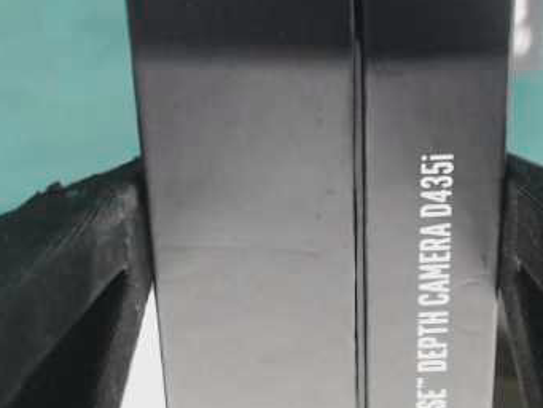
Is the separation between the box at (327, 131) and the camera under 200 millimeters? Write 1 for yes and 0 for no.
1

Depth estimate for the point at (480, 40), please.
141 millimeters

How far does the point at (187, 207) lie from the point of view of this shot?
153 millimeters

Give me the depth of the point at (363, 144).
148 millimeters

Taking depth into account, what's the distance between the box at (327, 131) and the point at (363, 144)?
6 millimeters

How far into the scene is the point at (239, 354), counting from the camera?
162 millimeters

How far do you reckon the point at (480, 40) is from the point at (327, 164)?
29 millimeters

